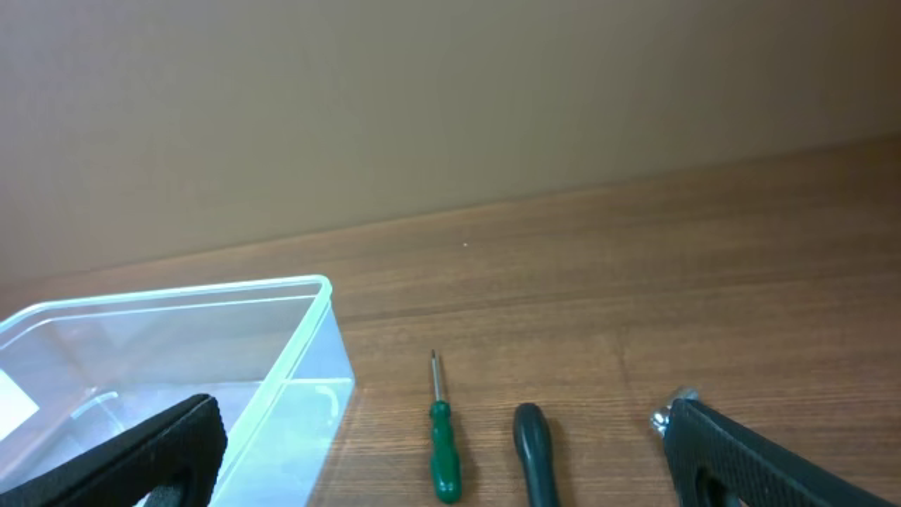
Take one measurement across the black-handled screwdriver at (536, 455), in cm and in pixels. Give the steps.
True span ≈ 2.0 cm
Opposite edges: (519, 459), (552, 452)
Span in pixels = sqrt((552 - 519)^2 + (459 - 452)^2) = 34 px
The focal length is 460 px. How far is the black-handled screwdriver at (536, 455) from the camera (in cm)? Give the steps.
Depth = focal length * true span / span in pixels = 460 * 2.0 / 34 = 27.1 cm
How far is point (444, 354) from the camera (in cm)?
38.6
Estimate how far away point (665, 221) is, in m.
0.497
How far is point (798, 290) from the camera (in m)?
0.363
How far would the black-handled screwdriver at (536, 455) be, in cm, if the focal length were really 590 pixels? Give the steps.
Depth = focal length * true span / span in pixels = 590 * 2.0 / 34 = 34.7 cm
